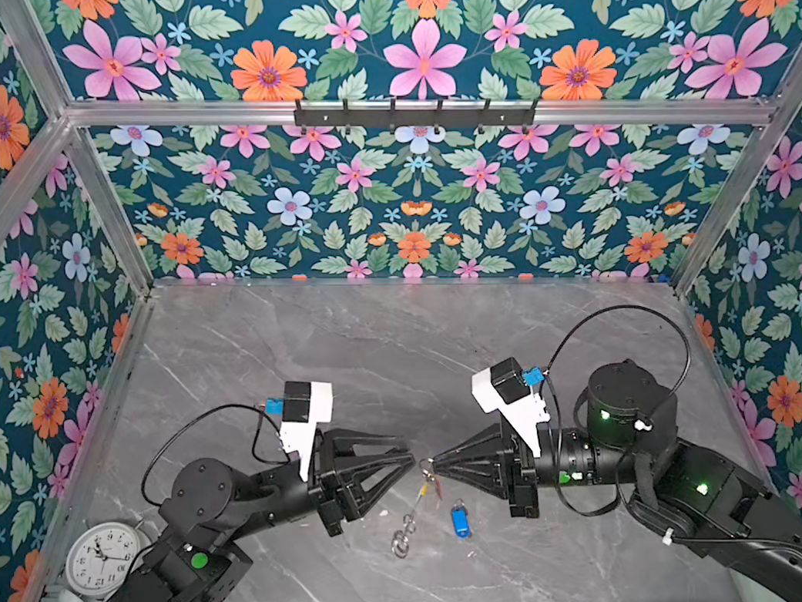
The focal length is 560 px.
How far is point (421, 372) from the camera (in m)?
1.094
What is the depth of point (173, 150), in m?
1.023
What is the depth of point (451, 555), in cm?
87.1
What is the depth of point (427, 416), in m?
1.019
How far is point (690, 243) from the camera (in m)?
1.192
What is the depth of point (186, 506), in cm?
49.5
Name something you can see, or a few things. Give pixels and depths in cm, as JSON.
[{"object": "white alarm clock", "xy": [100, 555], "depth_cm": 82.6}]
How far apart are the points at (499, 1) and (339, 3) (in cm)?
23.5
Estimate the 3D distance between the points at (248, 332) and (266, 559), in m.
0.458
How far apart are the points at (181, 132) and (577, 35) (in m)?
0.675
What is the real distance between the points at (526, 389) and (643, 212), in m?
0.783
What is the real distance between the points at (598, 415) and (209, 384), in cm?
77.9
